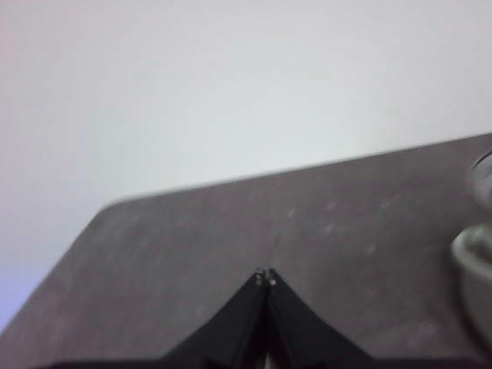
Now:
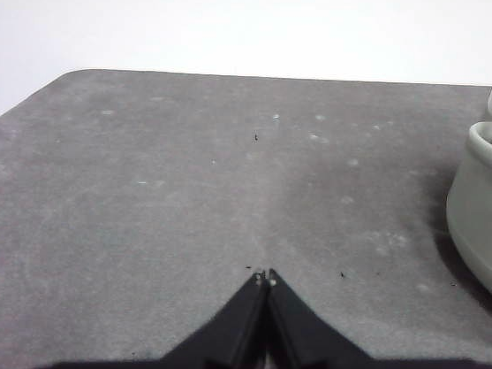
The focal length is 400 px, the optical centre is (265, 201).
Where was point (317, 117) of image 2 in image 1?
[328, 206]
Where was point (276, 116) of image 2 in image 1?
[291, 213]
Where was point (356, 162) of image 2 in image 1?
[373, 248]
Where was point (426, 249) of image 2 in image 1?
[453, 333]
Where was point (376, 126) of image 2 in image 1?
[384, 205]
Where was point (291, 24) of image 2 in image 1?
[287, 124]
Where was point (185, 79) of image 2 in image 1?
[203, 191]
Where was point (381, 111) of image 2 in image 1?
[386, 187]
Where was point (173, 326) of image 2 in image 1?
out of view
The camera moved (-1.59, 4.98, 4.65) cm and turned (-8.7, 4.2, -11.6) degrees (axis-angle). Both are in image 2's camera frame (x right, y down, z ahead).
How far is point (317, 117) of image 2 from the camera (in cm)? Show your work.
In image 1: (328, 206)
Lens distortion: small
Without the rotation = (328, 206) rotated by (8.7, -4.2, 11.6) degrees = (303, 155)
Shift in y = 155 - 117 = 38 px
Pixels from centre = 155 - 201 = -46 px
Depth = (focal length * move down - pixels from centre * move ahead) / shift = (400 * 4.98 - (-46) * 4.65) / 38 = (1992 - (-213.9)) / 38 = 2205.9 / 38 = 58.1 cm
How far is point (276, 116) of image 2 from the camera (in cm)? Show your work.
In image 1: (291, 213)
Lens distortion: small
Without the rotation = (291, 213) rotated by (8.7, -4.2, 11.6) degrees = (265, 154)
Shift in y = 154 - 116 = 38 px
Pixels from centre = 154 - 201 = -47 px
Depth = (focal length * move down - pixels from centre * move ahead) / shift = (400 * 4.98 - (-47) * 4.65) / 38 = (1992 - (-218.55)) / 38 = 2210.55 / 38 = 58.2 cm
